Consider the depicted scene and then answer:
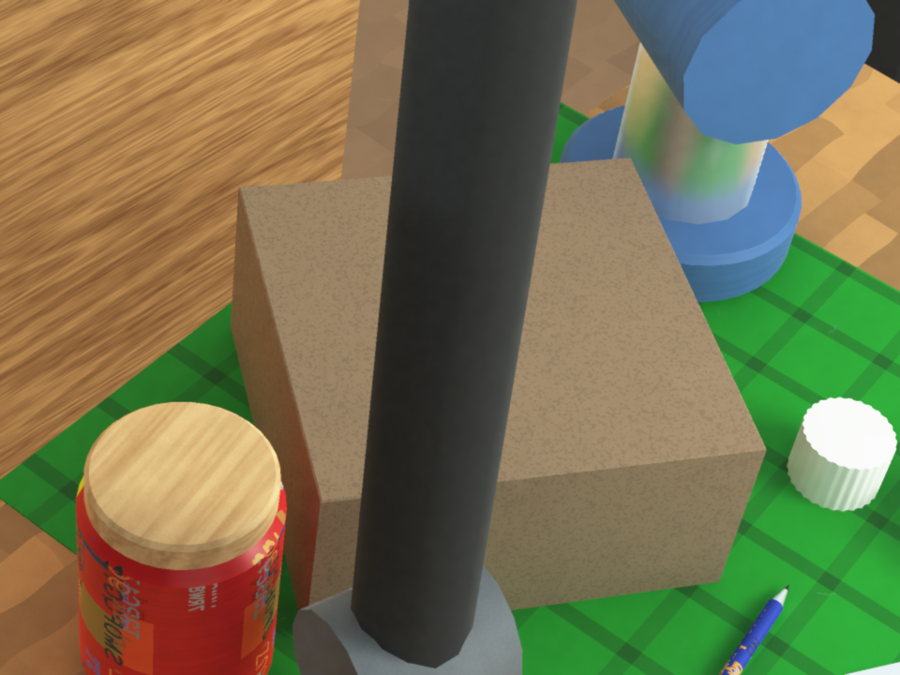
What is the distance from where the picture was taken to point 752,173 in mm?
1028

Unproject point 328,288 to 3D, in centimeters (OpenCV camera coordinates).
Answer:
(-5.5, -2.2, 87.9)

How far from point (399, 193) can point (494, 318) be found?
2.01 inches

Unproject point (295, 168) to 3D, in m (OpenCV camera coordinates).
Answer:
(-0.127, -0.139, 1.596)

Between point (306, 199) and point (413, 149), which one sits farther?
point (306, 199)

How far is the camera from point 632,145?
1024mm

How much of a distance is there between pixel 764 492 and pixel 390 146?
117.4 centimetres

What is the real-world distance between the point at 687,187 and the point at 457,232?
46.7cm

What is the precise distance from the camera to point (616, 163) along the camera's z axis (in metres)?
0.964

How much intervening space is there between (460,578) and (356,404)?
164 mm

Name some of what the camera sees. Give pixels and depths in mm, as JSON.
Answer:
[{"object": "box", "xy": [589, 403], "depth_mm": 848}, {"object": "cap", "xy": [841, 454], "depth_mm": 934}]

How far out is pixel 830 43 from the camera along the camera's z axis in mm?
942

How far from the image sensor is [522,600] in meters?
0.881

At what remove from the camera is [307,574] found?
839 mm

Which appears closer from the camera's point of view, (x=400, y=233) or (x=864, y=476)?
(x=400, y=233)

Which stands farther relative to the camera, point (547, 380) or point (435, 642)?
point (547, 380)

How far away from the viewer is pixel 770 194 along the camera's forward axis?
105.8 cm

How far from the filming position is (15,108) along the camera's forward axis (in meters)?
1.282
